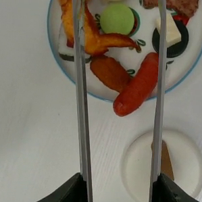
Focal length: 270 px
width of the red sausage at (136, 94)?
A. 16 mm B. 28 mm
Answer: B. 28 mm
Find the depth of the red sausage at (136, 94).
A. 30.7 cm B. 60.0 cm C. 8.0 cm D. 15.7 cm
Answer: A. 30.7 cm
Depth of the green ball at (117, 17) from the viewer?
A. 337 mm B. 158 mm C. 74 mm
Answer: A. 337 mm
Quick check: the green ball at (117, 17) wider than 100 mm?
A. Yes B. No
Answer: B. No
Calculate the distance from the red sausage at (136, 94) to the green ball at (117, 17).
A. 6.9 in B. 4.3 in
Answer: B. 4.3 in
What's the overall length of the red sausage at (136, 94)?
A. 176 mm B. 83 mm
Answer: B. 83 mm
